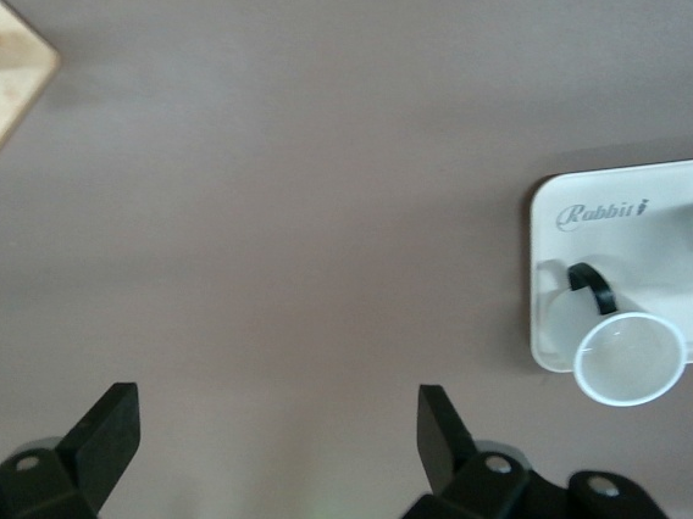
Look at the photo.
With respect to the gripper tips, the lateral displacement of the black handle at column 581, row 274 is 26.9 cm to the right.
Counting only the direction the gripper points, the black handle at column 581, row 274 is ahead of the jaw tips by 28.2 cm.
